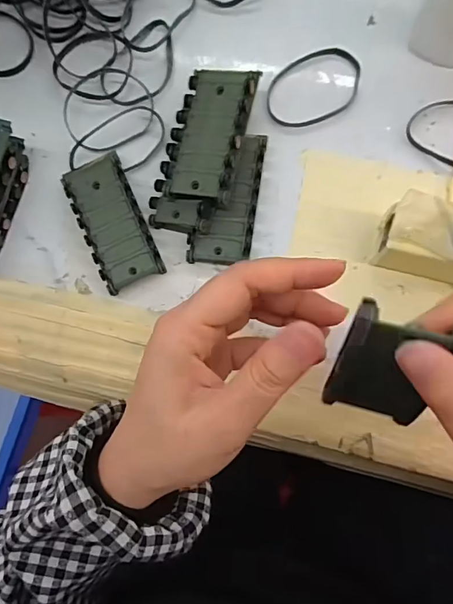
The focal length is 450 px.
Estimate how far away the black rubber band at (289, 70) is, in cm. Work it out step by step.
Edge pixels: (266, 112), (360, 64)
Actual size ≈ 7.3 cm
Size in the image = √((360 - 266)² + (112 - 64)²) = 106 px
Distance from the camera = focal length × actual size / size in the image = 450 × 7.3 / 106 = 31.0 cm
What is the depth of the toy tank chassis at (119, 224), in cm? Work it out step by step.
Edge pixels: (86, 164), (137, 281)
Actual size ≈ 8.9 cm
Size in the image = √((137 - 86)² + (281 - 164)²) = 128 px
Distance from the camera = focal length × actual size / size in the image = 450 × 8.9 / 128 = 31.3 cm
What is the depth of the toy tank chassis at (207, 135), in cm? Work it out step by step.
Edge pixels: (229, 70), (189, 200)
Actual size ≈ 8.9 cm
Size in the image = √((229 - 189)² + (200 - 70)²) = 136 px
Distance from the camera = focal length × actual size / size in the image = 450 × 8.9 / 136 = 29.4 cm
